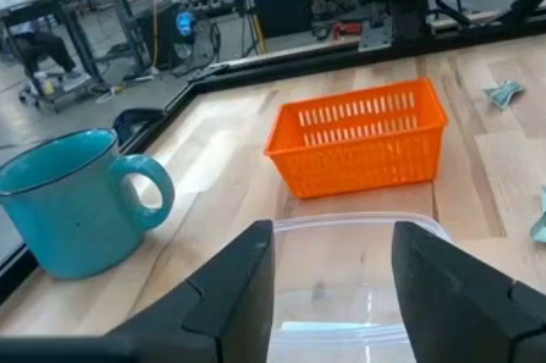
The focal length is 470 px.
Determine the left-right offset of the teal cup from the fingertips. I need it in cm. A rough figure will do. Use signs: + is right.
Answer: -18
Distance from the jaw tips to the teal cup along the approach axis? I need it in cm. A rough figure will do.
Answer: 23
